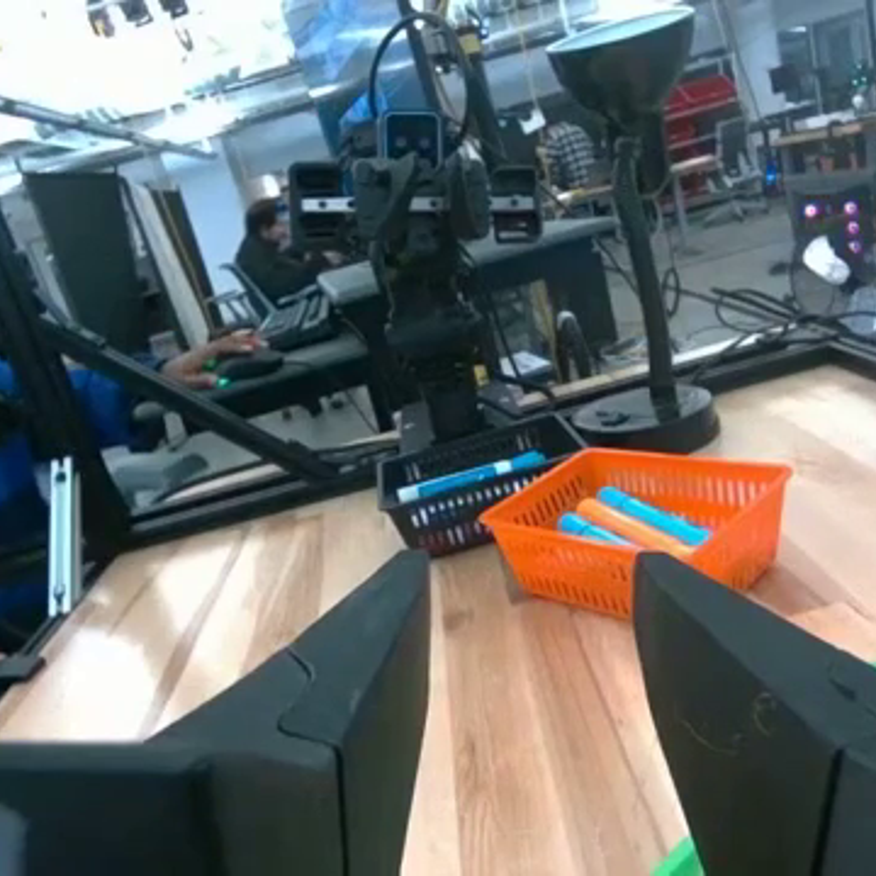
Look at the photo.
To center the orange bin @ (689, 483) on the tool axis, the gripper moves 13 cm right and 14 cm down.
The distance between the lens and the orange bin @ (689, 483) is 49 cm.
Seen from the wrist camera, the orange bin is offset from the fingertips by 13 cm right.
